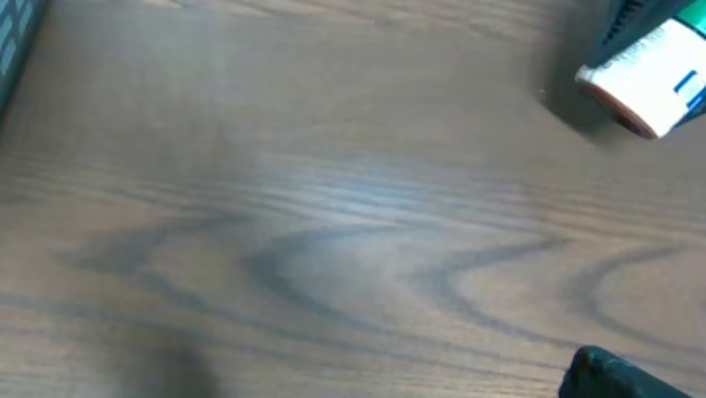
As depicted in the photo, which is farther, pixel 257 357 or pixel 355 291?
pixel 355 291

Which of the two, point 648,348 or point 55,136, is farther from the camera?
point 648,348

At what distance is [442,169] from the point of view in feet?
1.547

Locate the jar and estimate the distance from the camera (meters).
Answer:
(657, 71), 0.402 meters

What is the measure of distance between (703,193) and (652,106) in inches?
5.71

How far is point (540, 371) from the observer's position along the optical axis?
1.380ft

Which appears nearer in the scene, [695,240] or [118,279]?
[118,279]

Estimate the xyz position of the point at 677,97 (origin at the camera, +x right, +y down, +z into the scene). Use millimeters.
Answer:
(189, -61, 405)

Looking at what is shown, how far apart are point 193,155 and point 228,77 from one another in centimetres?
7.4

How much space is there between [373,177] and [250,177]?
0.087 meters

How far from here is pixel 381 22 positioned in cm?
52.4

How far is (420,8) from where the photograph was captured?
0.541 metres

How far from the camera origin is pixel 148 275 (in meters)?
0.386

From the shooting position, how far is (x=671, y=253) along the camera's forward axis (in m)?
0.483

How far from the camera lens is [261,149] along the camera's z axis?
445 millimetres

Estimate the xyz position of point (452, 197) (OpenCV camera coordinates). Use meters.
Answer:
(0.067, -0.002, 0.463)

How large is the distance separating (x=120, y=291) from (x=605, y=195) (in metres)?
0.347

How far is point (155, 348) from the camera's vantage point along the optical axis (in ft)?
1.208
